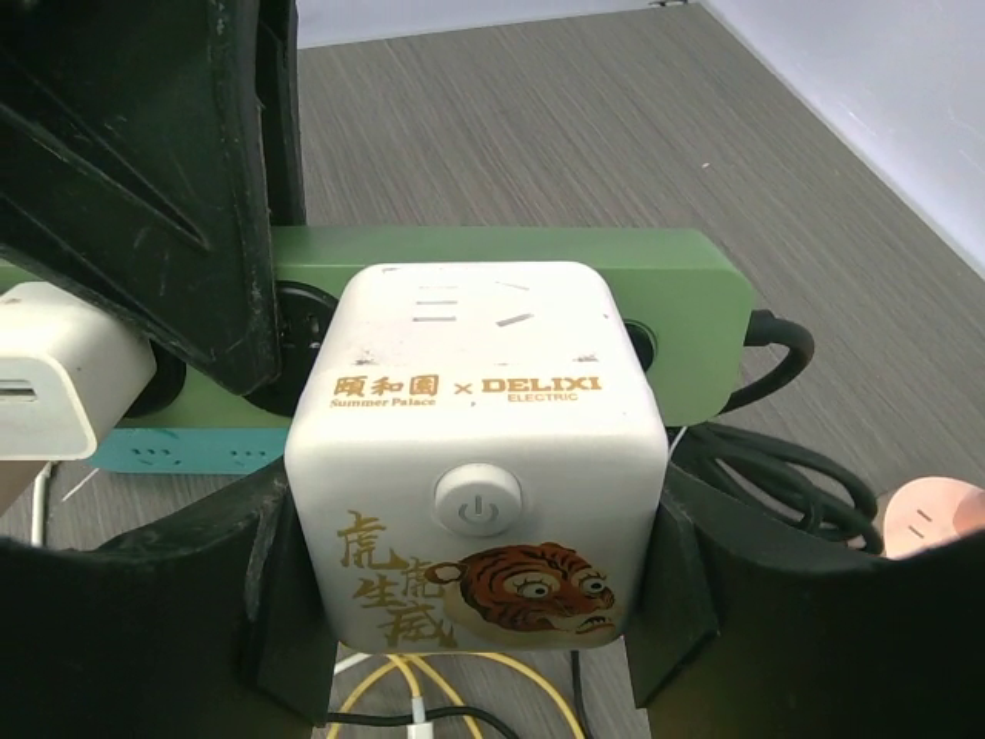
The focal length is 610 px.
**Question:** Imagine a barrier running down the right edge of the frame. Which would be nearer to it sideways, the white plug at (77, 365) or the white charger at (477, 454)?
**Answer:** The white charger.

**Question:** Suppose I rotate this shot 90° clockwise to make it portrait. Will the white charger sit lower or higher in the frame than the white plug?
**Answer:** Lower.

